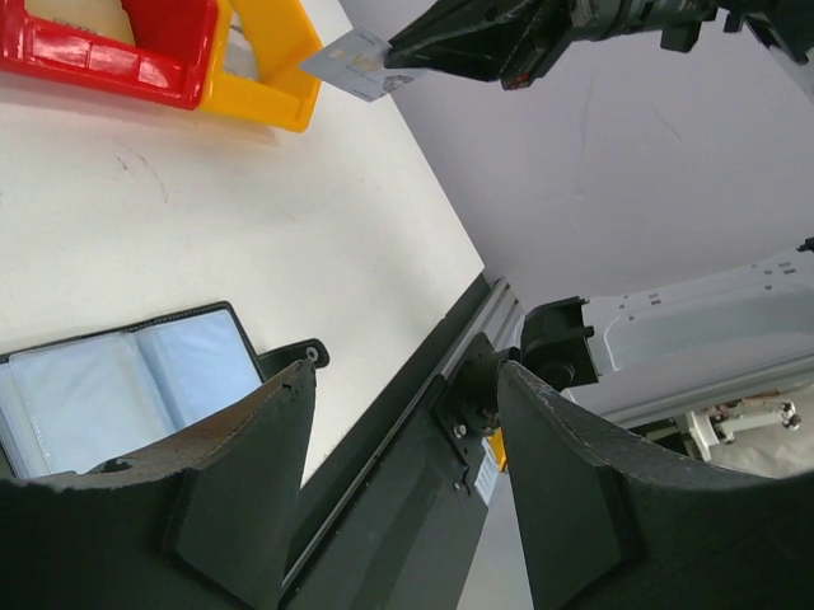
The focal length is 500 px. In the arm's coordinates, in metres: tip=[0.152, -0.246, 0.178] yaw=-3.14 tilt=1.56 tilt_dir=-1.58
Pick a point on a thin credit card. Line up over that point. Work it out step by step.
Thin credit card: pixel (349, 64)
Spot straight below the gripper: (117, 487)
Offset right in the picture: about -0.004 m
Offset up in the picture: about 0.249 m
Picture right, in the arm's axes = (cos(yaw), sin(yaw)) = (cos(-3.14), sin(-3.14)) = (-1.000, -0.002)
Picture up, in the arm's axes = (-sin(yaw), cos(yaw)) = (0.002, -1.000)
Move = offset right * picture right + offset up * picture up = -0.004 * (-1.000, -0.002) + 0.249 * (0.002, -1.000) = (0.004, -0.249) m
Target = tip + move = (0.152, -0.246) + (0.004, -0.249) = (0.156, -0.495) m
Length of the move = sqrt(0.004^2 + (-0.249)^2) = 0.249 m
Already lined up (within 0.02 m)? 0.249 >= 0.02, so no
